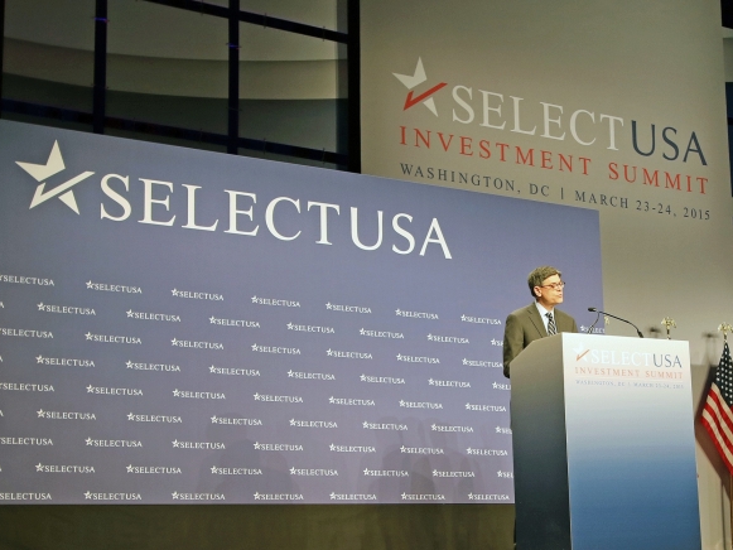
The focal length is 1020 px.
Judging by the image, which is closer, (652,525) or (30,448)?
(652,525)

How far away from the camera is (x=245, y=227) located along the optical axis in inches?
241

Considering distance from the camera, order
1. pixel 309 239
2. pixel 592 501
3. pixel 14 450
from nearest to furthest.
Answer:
pixel 592 501, pixel 14 450, pixel 309 239

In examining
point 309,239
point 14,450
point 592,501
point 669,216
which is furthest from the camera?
point 669,216

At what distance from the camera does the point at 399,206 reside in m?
6.67

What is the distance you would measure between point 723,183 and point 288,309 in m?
4.61

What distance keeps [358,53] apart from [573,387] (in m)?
4.01

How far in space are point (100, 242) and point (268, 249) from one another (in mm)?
1021

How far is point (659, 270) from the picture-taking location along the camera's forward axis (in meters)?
8.38

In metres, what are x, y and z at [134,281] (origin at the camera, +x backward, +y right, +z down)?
(-5.70, -1.30, 0.04)

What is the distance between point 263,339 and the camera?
601 cm

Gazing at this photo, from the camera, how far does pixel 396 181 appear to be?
6.70 metres

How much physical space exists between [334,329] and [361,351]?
216 mm

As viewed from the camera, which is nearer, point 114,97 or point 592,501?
point 592,501

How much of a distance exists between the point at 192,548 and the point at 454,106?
3.86m

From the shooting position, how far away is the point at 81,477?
5332 millimetres

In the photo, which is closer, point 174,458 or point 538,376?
point 538,376

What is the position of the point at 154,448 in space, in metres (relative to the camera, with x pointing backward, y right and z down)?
(-5.55, -1.15, 0.94)

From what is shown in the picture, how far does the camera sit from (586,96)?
27.3 ft

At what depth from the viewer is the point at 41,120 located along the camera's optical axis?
256 inches

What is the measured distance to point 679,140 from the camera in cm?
872

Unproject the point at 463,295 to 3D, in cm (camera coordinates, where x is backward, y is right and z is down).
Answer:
(-676, 64, 14)

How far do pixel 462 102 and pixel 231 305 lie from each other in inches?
109
